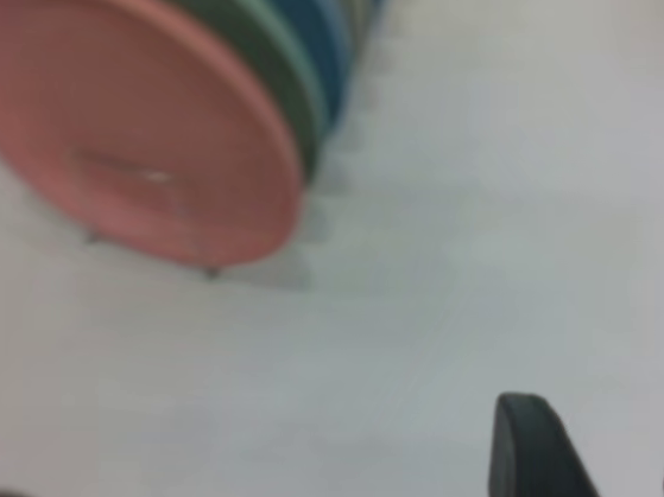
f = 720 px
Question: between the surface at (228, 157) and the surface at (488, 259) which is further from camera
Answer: The surface at (488, 259).

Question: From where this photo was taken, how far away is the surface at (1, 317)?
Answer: Approximately 43.9 cm.

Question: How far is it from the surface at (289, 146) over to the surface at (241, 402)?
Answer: Approximately 16.2 cm.

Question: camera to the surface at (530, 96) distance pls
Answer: Approximately 53.9 cm.

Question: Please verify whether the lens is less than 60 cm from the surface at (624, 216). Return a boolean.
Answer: True

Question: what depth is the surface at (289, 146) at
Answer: Approximately 34.3 cm.

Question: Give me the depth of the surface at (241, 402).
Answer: Approximately 42.0 cm.

